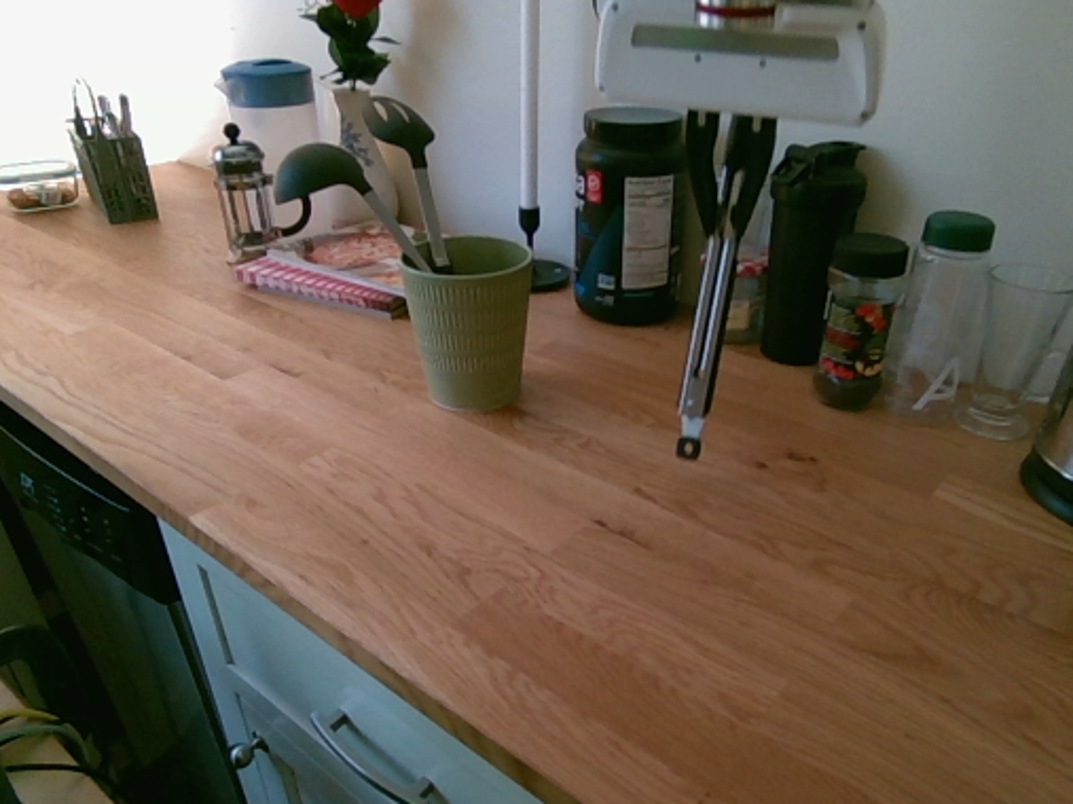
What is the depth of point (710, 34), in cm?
55.8
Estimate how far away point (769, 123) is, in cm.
58.0
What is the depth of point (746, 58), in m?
0.555
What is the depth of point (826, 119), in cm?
55.7
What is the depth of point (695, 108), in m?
0.589
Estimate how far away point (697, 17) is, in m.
0.554
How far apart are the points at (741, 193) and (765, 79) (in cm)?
8.3
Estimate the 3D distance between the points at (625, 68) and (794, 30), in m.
0.120
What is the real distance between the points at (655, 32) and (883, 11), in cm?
14.8
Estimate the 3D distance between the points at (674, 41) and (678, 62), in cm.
1.4
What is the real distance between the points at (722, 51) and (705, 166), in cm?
8.0
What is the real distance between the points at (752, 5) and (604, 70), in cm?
11.7
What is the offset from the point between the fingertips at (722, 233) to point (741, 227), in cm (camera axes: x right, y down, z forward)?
1.1, 0.1, -2.1
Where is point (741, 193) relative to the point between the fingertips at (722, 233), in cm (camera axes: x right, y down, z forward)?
0.8, -2.0, -3.6
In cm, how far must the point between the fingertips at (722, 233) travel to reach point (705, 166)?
5.8
